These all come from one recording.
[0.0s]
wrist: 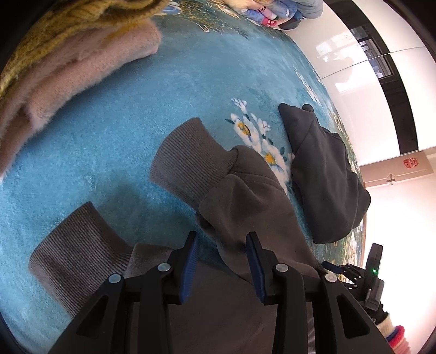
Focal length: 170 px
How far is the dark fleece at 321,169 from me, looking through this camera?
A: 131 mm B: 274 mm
B
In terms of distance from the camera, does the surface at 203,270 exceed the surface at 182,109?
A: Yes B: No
B
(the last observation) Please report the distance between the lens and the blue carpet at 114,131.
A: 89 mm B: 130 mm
B
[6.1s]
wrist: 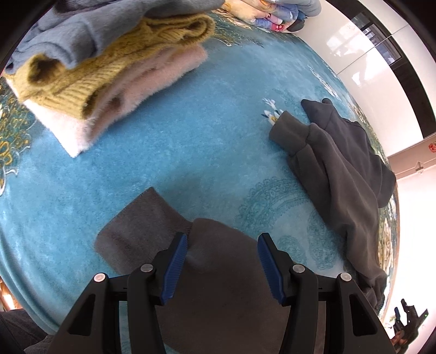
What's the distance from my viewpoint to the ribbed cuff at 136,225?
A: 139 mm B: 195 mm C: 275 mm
A
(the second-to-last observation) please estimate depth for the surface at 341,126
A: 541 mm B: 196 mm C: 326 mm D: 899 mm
D
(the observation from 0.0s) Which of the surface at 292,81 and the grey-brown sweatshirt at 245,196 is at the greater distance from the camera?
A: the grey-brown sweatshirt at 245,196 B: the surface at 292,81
B
